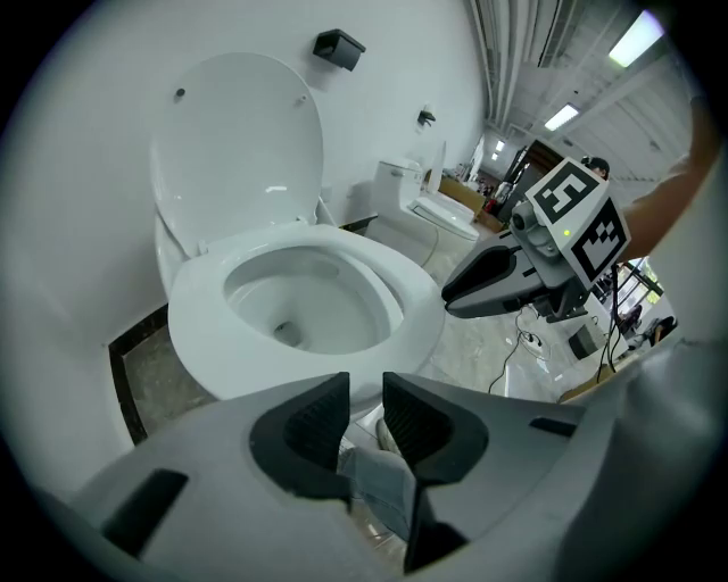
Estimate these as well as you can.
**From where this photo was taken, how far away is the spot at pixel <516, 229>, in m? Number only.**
0.150

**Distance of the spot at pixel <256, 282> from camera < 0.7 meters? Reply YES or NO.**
YES

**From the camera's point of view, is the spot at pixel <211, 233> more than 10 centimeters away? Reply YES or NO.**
YES

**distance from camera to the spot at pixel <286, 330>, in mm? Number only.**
510

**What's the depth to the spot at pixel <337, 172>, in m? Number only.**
0.887

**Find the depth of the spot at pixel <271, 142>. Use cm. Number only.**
27.9

